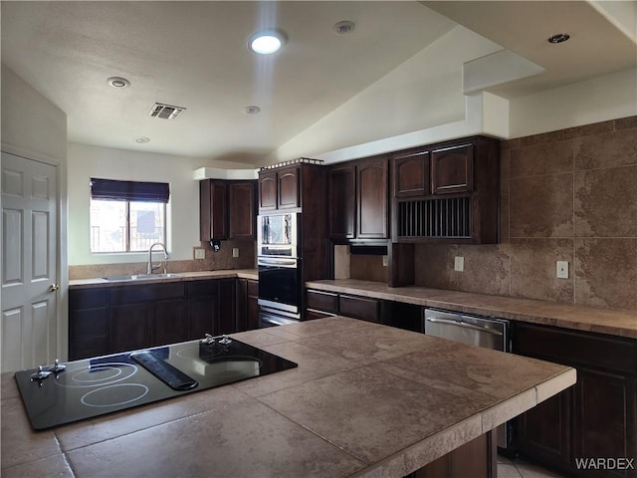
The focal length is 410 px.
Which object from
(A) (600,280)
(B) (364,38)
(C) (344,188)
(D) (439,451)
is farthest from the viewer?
(C) (344,188)

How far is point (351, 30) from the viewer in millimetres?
3078

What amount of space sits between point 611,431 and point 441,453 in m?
1.79

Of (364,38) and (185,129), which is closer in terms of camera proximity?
(364,38)

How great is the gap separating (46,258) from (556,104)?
4.03 m

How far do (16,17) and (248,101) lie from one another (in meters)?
1.84

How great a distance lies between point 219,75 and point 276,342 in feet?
8.12

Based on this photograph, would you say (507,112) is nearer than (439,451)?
No

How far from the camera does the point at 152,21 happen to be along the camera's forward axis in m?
2.62

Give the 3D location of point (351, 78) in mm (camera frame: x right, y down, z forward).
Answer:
(307, -1481, 3805)

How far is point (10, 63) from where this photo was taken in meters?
2.75

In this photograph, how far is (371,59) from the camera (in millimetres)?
3562

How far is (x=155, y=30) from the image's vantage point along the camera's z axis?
2.70 m

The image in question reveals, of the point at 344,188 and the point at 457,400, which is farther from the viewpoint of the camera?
the point at 344,188

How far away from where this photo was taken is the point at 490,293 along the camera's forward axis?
3211mm

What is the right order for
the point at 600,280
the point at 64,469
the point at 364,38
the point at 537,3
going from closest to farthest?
1. the point at 64,469
2. the point at 537,3
3. the point at 600,280
4. the point at 364,38

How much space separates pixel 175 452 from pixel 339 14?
2.87 meters

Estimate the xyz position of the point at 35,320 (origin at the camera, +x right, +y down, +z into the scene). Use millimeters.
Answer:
(-2216, 635, 3232)

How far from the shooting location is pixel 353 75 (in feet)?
12.3

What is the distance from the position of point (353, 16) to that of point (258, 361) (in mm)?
2525

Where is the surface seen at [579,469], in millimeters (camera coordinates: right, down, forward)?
(1417, 1250, 2240)

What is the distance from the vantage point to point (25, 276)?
3084 mm

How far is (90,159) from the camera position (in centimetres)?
443
